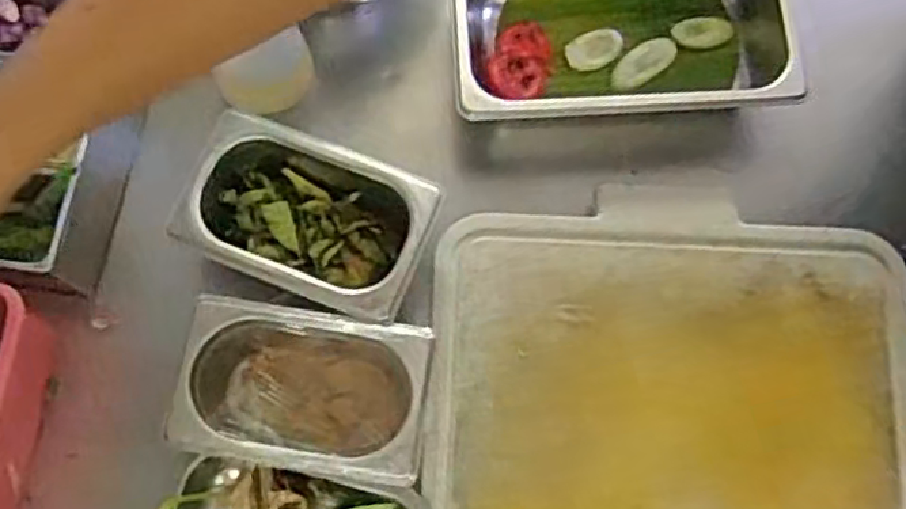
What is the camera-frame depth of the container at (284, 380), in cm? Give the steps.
Opposite edges: (179, 372), (423, 409)
Actual size across the line of sight: about 17.7 cm
Size in pixels = sqrt((423 - 179)^2 + (409 - 372)^2) = 247 px
Focal length: about 870 px
Distance from the camera = focal length * actual size / size in pixels = 870 * 17.7 / 247 = 62.3 cm
